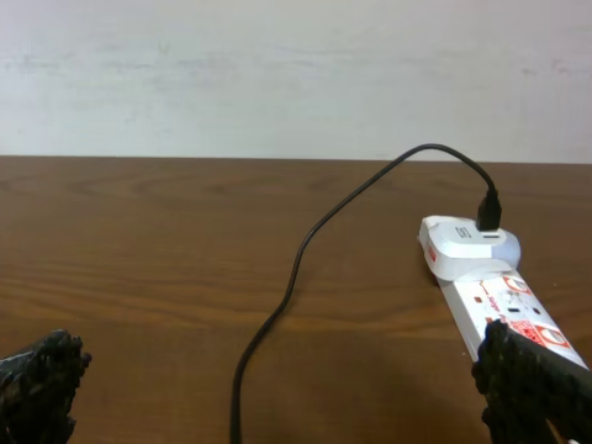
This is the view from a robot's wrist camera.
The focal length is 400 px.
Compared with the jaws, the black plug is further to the right in the image.
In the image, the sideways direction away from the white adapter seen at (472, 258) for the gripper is left.
